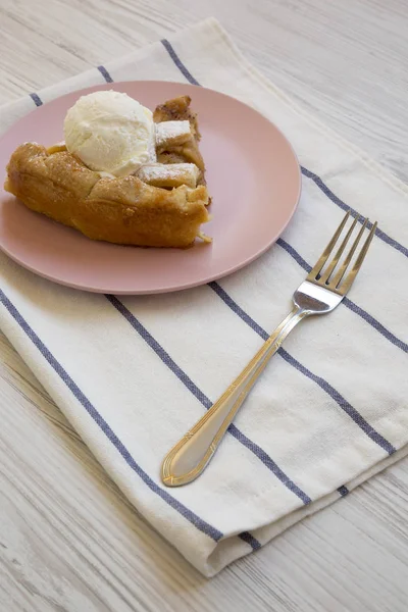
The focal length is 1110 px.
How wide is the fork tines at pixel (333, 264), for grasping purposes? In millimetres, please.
21 mm

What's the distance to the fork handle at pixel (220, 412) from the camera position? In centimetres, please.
53.2 cm

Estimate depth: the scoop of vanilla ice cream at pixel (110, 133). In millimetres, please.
608 mm

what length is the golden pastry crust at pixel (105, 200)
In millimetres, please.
107 mm

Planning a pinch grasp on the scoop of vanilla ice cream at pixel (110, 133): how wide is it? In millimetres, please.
54 mm

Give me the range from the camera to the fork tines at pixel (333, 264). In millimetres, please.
596 mm

